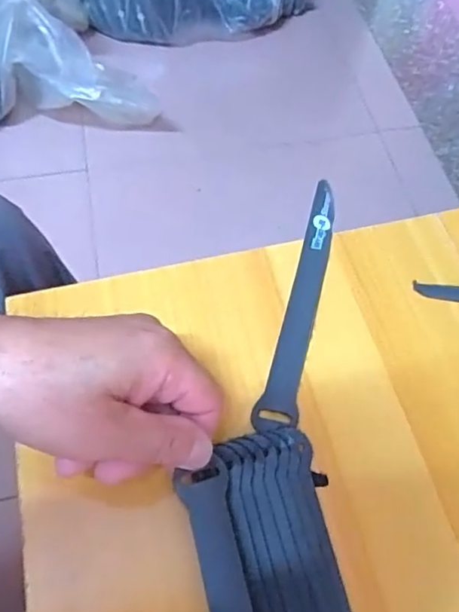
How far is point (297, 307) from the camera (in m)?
0.355
